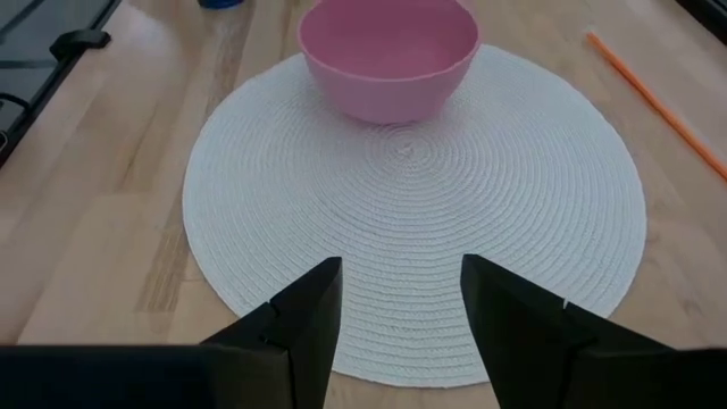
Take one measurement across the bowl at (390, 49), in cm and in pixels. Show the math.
True size ≈ 12.0 cm
Edges: (307, 61), (469, 61)
Size in pixels = 469 - 307 = 162 px
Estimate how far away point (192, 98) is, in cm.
36.5
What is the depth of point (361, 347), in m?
0.222
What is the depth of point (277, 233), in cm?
26.9
